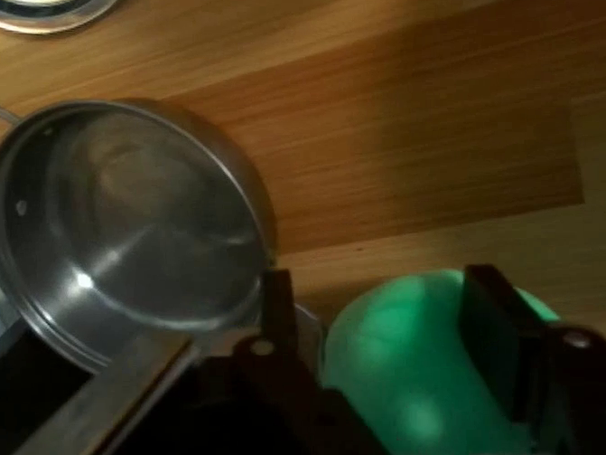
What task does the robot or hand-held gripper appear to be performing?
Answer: The gripper appears to be grasping or handling a rounded green object.
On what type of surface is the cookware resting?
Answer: On a wooden surface.
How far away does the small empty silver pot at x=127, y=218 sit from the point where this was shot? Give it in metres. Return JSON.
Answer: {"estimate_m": 0.260}
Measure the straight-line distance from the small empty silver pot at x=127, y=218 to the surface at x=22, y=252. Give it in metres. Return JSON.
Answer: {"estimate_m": 0.041}
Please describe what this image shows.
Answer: The image shows a wooden surface with an empty metal pot, a smooth green object near dark gripper fingers, and part of a round metallic item at the upper left edge.
